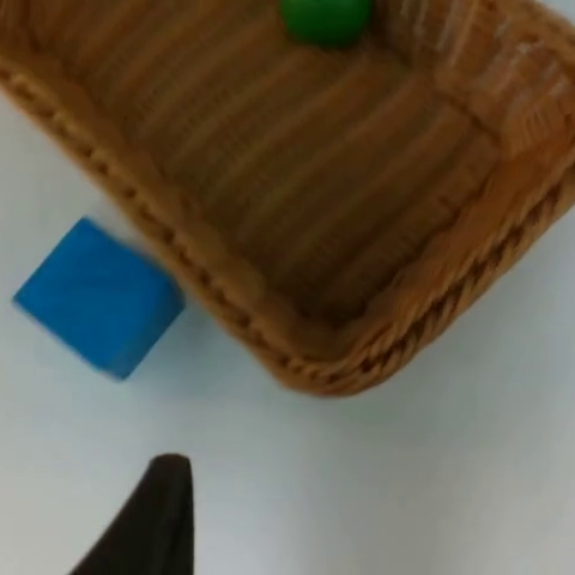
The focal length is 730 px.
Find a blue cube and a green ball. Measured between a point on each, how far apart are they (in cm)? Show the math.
Blue cube: pixel (96, 296), depth ≈ 30.4 cm
Green ball: pixel (324, 18), depth ≈ 33.5 cm
Difference across the image ≈ 16.1 cm
Depth difference = 33.5 - 30.4 = 3.1 cm
Total distance = √(difference across the image² + depth difference²) = √(16.1² + 3.1²) = 16.4 cm
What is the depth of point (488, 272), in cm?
27.9
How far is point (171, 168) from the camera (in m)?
0.352
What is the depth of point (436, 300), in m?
0.279
